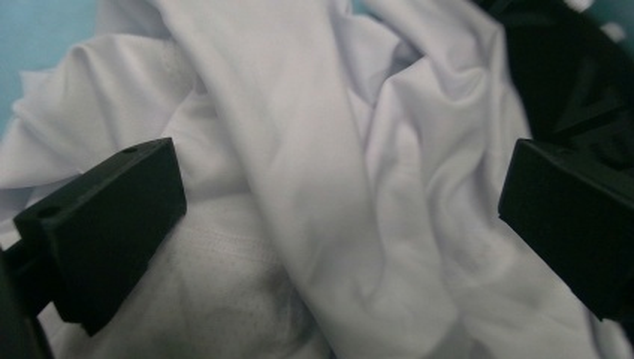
Q1. Can you estimate how far the surface at (277, 39) is from the surface at (63, 109)? Tell me briefly.
A1. 0.063m or so.

Q2. How much distance separates the camera from the surface at (277, 39)? Tell me briefly.
A2. Roughly 0.091m from the viewpoint.

Q3. Estimate how far the surface at (210, 36) lies from the surface at (171, 335) in the physical scene. Tell me briefly.
A3. ~0.079m

Q4. Would you say the surface at (251, 322) sits under 0.17m away from the camera? (Y/N)
A4. Y

